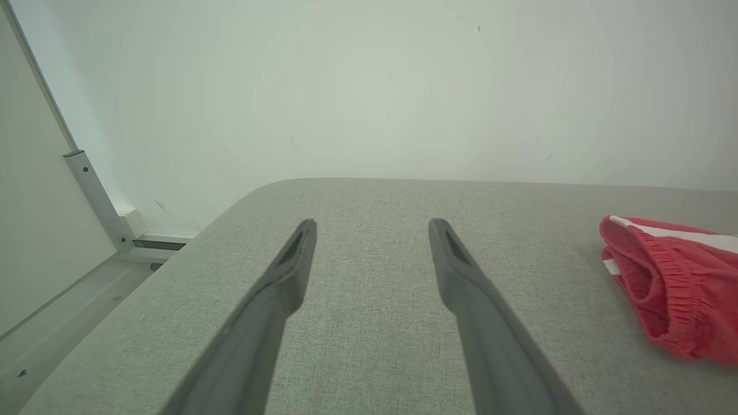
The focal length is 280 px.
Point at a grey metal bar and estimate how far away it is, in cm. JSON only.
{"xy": [78, 162], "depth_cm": 76.8}
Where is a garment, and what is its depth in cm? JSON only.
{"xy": [670, 261], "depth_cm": 21.0}
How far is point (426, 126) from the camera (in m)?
0.631
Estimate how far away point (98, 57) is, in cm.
67.9
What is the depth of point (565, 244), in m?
0.310
